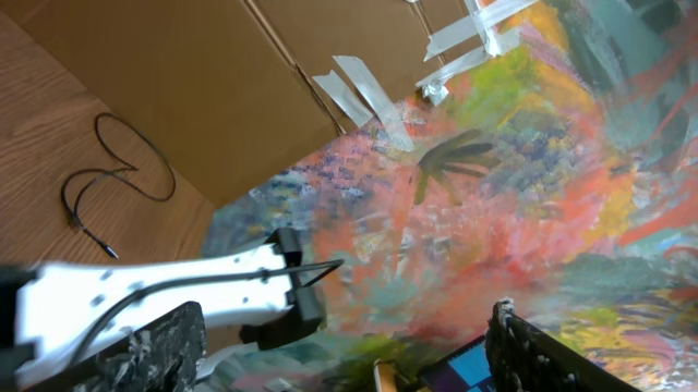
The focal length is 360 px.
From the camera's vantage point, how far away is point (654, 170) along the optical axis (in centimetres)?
112.7

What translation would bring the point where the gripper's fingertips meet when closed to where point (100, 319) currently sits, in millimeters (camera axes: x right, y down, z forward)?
(-157, 44, 127)

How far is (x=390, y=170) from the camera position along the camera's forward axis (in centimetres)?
105.4

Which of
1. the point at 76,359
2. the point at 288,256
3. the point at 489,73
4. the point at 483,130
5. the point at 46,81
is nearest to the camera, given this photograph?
the point at 76,359

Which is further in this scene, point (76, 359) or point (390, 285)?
point (390, 285)

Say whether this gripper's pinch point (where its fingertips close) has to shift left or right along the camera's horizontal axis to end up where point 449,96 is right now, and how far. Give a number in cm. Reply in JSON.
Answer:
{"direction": "right", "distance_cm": 26.6}

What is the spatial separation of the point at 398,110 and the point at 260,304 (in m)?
0.75

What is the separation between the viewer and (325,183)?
1.06m

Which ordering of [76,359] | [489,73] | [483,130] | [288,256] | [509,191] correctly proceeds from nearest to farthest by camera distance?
1. [76,359]
2. [288,256]
3. [489,73]
4. [483,130]
5. [509,191]

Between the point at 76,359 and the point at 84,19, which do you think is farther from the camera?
the point at 84,19

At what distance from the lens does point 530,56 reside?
0.90 metres

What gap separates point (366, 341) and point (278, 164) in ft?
2.94

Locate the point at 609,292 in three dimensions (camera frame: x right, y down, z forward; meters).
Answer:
(1.084, 0.402, 1.469)

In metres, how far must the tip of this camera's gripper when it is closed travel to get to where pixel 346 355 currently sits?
1.59

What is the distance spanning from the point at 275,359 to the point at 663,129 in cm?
163.2

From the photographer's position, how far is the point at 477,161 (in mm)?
1066

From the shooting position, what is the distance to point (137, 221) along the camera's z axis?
2.535ft

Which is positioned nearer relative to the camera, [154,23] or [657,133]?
[154,23]

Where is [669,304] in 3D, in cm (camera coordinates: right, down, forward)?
(140.5, 47.6, 154.7)

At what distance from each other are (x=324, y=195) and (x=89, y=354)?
872 millimetres

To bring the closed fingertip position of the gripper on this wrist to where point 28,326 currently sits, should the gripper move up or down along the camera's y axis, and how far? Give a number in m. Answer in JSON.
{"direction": "down", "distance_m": 0.040}

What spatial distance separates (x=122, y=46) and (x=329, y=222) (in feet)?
2.32

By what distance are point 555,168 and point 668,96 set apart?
33.6 centimetres

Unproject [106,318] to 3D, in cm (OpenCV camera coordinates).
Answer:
(-15.6, 7.8, 22.4)

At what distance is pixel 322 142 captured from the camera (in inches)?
38.40

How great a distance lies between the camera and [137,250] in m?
0.73

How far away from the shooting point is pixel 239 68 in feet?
2.75
